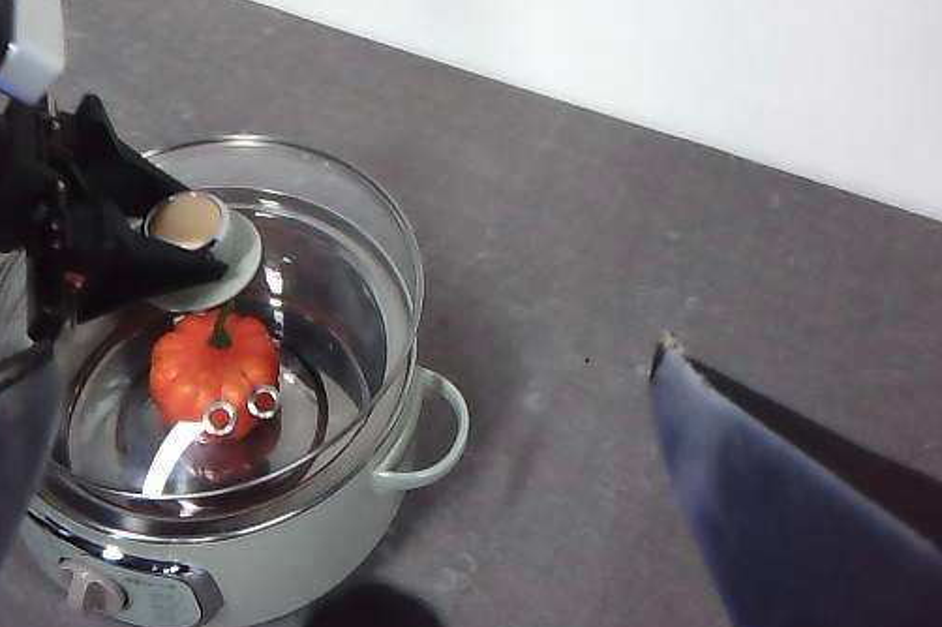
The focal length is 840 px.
With the camera turning leftward, would whatever is at the centre of the current view leave the shot earlier or later than the pot @ (169, 528)?
Options: later | earlier
earlier
With the gripper at the image centre, which of its sides is less likely to bump the pot @ (169, 528), left or right?
Options: right | left
right
Relative to the knob, is the camera's pointing error a leftward one?
Options: no | yes
no
With y measured upward from the image's bottom edge, which of the knob or the pumpkin comes first when sorting by y descending?
Options: the pumpkin | the knob
the pumpkin
